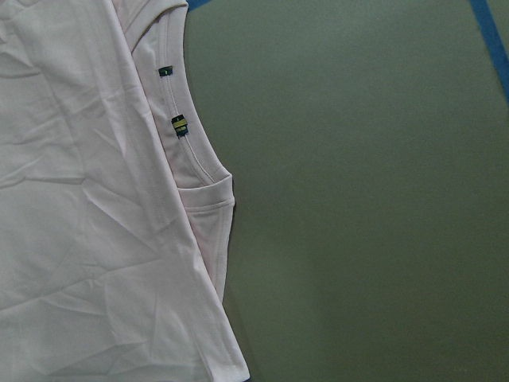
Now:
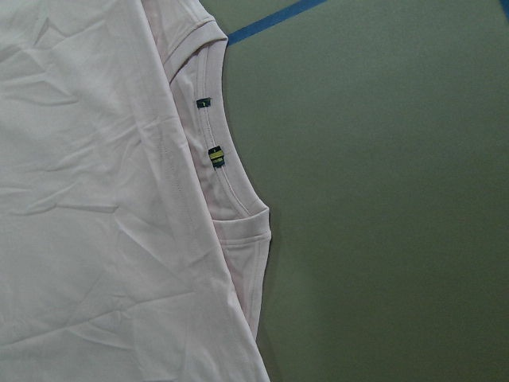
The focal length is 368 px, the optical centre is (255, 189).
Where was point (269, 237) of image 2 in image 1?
[232, 203]
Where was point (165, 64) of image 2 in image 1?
[126, 32]
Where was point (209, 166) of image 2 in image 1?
[173, 135]
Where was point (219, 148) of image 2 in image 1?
[182, 117]
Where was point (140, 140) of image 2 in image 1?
[104, 111]
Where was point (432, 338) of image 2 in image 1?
[386, 294]
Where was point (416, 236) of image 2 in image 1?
[371, 198]
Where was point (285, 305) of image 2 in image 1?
[249, 268]
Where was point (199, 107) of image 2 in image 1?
[161, 75]
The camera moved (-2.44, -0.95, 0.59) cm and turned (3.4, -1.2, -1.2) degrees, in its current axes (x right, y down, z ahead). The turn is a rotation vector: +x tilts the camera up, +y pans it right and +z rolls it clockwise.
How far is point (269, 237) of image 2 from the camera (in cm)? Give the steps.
Match in image 1: (232, 203)
Lens distortion: small
Without the rotation = (232, 203) rotated by (-3.4, 1.2, 1.2) degrees = (239, 225)
Parallax in x = 239 - 269 = -30 px
Pixels from centre = 239 - 255 = -16 px
Depth = (focal length × move right - pixels from centre × move ahead) / parallax = (368 × (-2.44) - (-16) × 0.59) / (-30) = (-897.92 - (-9.44)) / (-30) = -888.48 / (-30) = 29.6 cm
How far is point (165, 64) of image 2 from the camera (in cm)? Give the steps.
Match in image 1: (126, 32)
Lens distortion: small
Without the rotation = (126, 32) rotated by (-3.4, 1.2, 1.2) degrees = (140, 56)
Parallax in x = 140 - 165 = -25 px
Pixels from centre = 140 - 255 = -115 px
Depth = (focal length × move right - pixels from centre × move ahead) / parallax = (368 × (-2.44) - (-115) × 0.59) / (-25) = (-897.92 - (-67.85)) / (-25) = -830.07 / (-25) = 33.2 cm
